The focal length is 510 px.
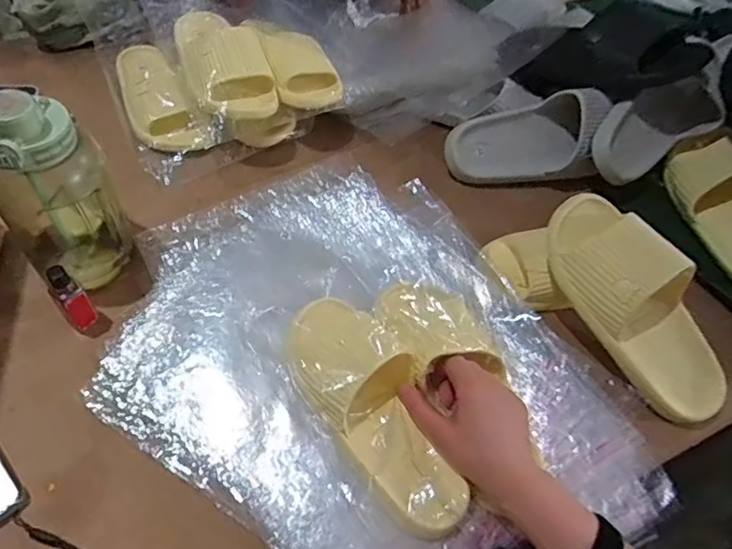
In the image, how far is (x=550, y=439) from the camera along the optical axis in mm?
523

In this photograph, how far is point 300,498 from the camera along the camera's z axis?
1.474 ft

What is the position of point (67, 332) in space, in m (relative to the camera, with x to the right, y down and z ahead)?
(-0.319, 0.062, 0.517)

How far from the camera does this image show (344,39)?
2.834 feet

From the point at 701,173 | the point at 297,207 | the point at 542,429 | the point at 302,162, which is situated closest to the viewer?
the point at 542,429

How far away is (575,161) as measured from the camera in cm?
74.4

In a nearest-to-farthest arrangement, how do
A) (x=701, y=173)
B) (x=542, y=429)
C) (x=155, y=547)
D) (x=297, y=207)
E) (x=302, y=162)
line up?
1. (x=155, y=547)
2. (x=542, y=429)
3. (x=297, y=207)
4. (x=302, y=162)
5. (x=701, y=173)

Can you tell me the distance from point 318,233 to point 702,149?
596mm

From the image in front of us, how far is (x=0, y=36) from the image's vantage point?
2.750 ft

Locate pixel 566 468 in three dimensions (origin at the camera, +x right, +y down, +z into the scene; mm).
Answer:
(193, 189, 515)

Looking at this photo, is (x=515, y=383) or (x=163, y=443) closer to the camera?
(x=163, y=443)

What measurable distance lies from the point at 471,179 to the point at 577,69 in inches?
12.53

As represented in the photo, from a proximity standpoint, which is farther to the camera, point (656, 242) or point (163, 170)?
point (163, 170)

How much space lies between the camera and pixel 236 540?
433mm

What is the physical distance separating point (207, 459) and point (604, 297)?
1.419ft

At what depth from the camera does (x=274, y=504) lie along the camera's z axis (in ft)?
1.453

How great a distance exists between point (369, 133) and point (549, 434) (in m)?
0.474

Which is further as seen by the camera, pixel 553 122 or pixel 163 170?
pixel 553 122

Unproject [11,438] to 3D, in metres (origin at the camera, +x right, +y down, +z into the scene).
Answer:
(-0.328, 0.152, 0.443)

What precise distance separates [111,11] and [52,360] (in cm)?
60.2

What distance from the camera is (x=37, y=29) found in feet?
2.533

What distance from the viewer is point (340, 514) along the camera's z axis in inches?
17.58

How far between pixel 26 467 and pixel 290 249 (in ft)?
1.116
